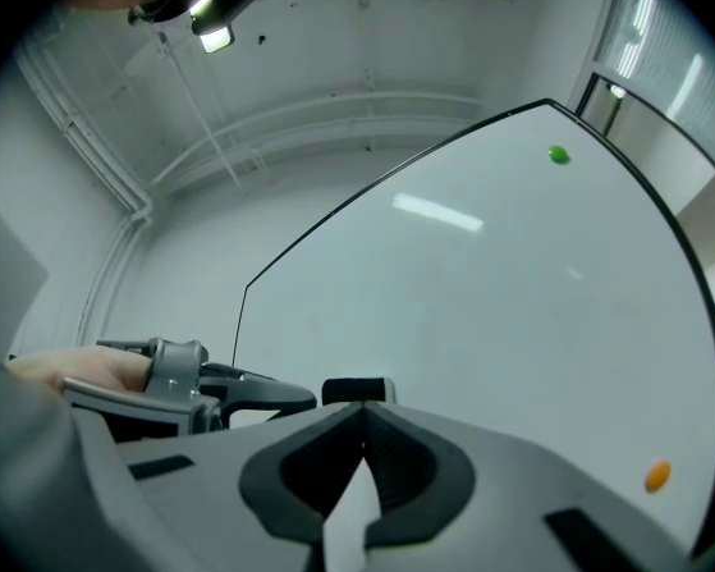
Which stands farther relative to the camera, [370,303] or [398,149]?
[398,149]

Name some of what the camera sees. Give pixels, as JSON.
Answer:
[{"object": "eraser", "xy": [354, 390]}]

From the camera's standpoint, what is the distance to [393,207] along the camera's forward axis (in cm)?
36.3

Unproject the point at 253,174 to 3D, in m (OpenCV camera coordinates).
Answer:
(-1.190, -1.298, 1.959)

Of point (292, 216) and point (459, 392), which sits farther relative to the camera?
point (292, 216)

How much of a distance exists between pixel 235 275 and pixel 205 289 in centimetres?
30.3

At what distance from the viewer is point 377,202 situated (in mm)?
402

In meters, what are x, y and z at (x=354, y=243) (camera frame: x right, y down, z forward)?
(-0.006, -0.088, 0.401)

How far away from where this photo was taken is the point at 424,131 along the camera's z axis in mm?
1625

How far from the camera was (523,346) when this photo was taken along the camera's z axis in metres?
0.151

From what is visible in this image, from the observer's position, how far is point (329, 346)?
34.2 cm

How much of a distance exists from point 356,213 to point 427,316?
308 mm

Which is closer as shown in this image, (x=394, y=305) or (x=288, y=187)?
(x=394, y=305)

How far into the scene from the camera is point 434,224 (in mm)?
285

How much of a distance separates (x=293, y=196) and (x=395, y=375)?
5.995 ft

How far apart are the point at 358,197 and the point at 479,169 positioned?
27.9 centimetres

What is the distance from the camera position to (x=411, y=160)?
1.261 ft

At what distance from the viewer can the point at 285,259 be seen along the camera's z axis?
2.070 feet
